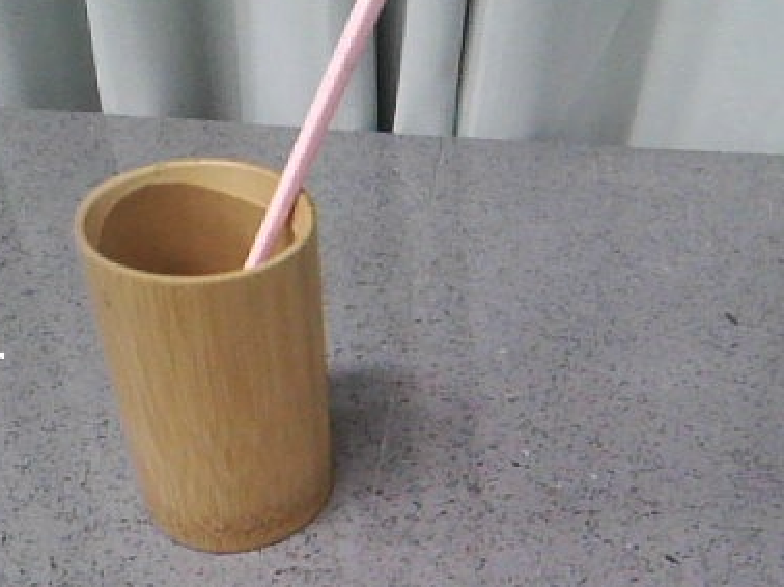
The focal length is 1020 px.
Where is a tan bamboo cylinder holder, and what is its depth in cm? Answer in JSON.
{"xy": [206, 364], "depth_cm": 33.5}
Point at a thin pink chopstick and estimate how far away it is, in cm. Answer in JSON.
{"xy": [330, 96], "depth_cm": 34.2}
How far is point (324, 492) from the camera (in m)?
0.416
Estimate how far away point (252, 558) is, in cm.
39.9
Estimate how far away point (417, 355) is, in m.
0.501
